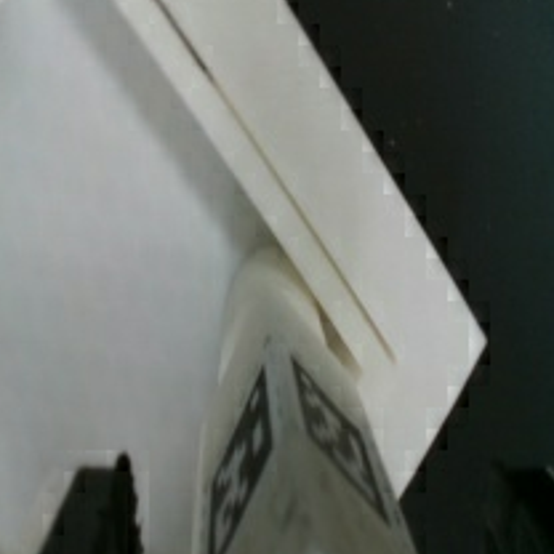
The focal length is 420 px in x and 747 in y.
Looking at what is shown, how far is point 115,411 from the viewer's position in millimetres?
152

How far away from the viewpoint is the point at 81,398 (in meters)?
0.150

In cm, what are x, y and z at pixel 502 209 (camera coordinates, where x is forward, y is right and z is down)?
(15.3, 8.2, -1.4)

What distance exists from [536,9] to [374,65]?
0.186 ft

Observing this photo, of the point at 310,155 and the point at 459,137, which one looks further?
the point at 459,137

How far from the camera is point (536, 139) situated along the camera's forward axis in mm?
150

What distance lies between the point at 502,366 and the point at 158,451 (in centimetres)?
13.3

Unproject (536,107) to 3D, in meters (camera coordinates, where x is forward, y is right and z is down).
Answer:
(0.148, 0.092, -0.034)

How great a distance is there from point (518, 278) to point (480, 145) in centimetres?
3.4

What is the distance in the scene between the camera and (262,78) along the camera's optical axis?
0.367 ft

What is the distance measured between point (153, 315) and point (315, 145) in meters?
0.068

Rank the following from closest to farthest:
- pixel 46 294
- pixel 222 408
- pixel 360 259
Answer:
pixel 222 408, pixel 360 259, pixel 46 294

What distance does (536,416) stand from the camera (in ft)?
0.554

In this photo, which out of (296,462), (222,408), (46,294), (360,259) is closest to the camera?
(296,462)

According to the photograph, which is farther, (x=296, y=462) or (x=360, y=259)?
(x=360, y=259)

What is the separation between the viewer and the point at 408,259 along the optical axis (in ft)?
0.404

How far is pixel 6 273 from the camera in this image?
14.1 cm

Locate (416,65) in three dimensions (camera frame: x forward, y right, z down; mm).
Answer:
(142, 47, -40)

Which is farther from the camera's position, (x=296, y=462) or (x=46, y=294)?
(x=46, y=294)

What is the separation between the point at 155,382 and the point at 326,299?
66mm

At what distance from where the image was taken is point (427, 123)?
0.479 ft

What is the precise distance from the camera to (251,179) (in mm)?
116

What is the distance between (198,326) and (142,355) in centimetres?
2.1
